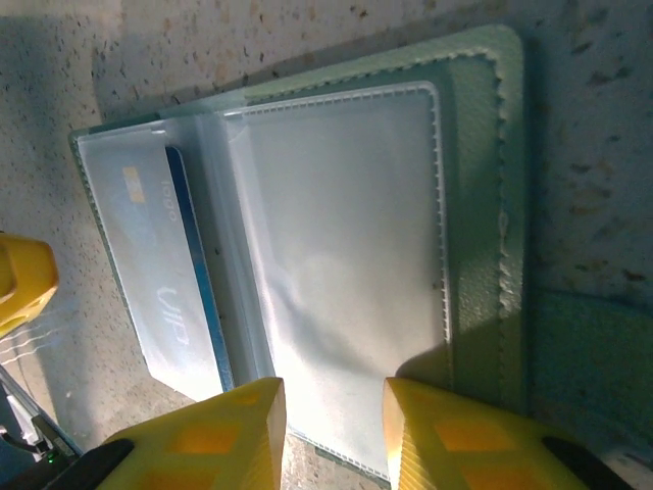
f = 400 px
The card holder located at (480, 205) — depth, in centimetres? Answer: It's roughly 6.6 centimetres from the lens.
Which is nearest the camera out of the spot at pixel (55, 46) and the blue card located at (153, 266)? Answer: The blue card located at (153, 266) is in front.
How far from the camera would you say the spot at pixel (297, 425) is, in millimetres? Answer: It's 120 millimetres away.
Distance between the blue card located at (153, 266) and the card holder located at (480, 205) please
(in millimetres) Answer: Around 105 millimetres, point to point.
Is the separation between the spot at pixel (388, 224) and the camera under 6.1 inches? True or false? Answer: True.
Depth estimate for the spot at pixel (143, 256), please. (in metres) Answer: Close to 0.133 metres.
